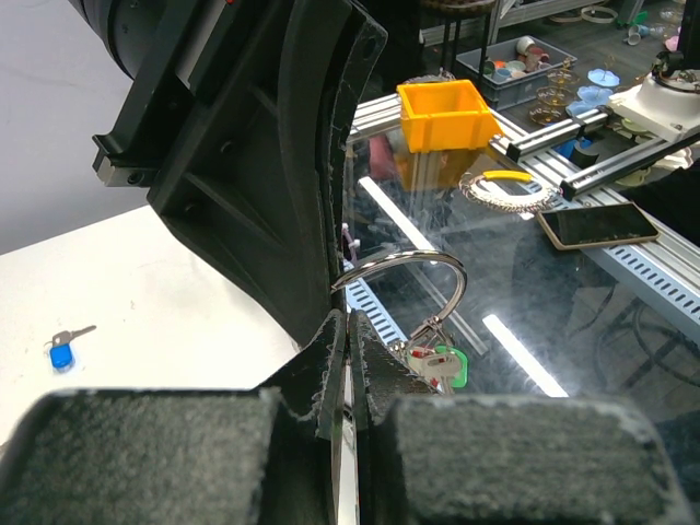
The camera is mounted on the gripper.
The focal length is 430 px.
distance camera point 163,442
Answer in m. Round it.
0.03
What distance separates point 427,193 from point 150,382? Answer in m. Round it.
0.50
Does point 570,82 lie farther from the camera than point 150,382?
Yes.
camera to point 603,65 distance pls
Answer in m. Round it.
2.44
Hey, which is nearer the camera, point 315,265 or point 427,193?
point 315,265
depth of point 590,442
Answer in m. Round it.
0.03
